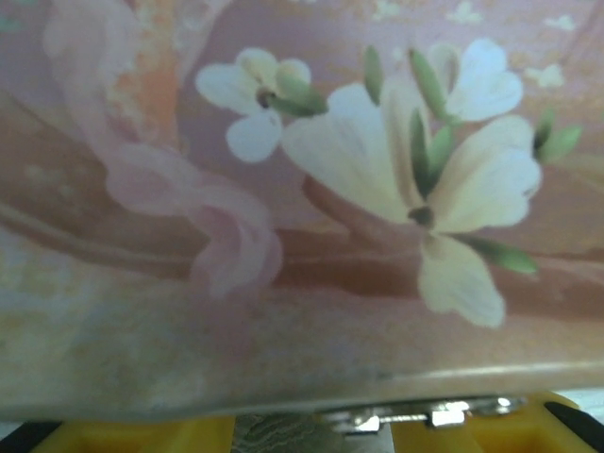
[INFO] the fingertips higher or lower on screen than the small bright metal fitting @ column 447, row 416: higher
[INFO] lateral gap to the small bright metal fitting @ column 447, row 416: 0.02 m right
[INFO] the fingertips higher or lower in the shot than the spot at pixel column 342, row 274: lower
